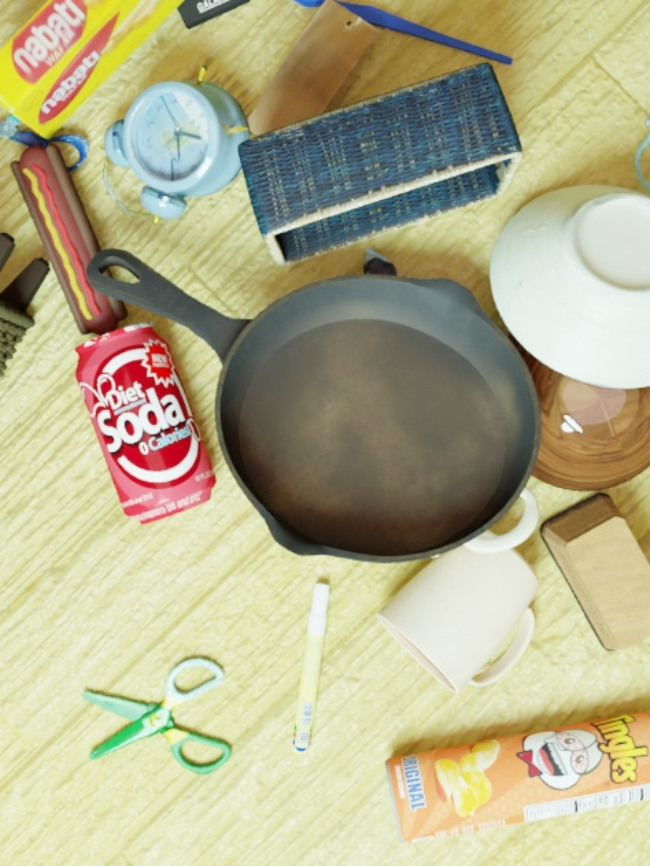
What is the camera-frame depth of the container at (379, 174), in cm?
91.2
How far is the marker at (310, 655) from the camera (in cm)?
97.9
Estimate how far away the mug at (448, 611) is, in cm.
94.7
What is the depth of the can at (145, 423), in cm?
95.4
